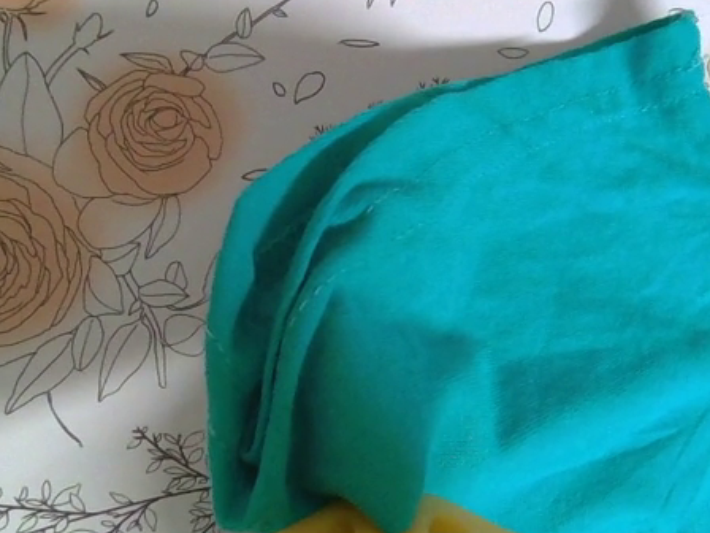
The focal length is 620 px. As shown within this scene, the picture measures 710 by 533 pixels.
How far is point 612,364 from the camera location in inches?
5.65

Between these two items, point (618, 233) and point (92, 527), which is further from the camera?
point (618, 233)

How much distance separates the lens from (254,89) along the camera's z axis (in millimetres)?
134

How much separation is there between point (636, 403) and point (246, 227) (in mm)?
100

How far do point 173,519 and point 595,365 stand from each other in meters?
0.101

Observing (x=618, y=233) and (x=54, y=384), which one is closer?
(x=54, y=384)

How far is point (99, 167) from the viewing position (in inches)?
5.03

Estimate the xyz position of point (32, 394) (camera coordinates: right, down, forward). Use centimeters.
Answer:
(-6.5, 2.6, 12.5)

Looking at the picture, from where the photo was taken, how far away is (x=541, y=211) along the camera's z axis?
144mm

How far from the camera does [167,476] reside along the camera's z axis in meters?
0.129

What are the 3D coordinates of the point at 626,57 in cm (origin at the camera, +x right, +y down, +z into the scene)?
(6.5, -5.0, 14.8)

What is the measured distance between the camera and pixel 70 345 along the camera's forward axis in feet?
0.414

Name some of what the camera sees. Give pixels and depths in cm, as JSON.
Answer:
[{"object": "teal cloth", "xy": [582, 284], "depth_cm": 14.6}]

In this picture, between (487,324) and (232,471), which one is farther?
(487,324)

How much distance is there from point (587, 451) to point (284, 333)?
0.256ft

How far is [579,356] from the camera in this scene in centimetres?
14.3

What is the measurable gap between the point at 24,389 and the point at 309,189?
7.0 centimetres

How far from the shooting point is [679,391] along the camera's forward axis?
0.147 metres
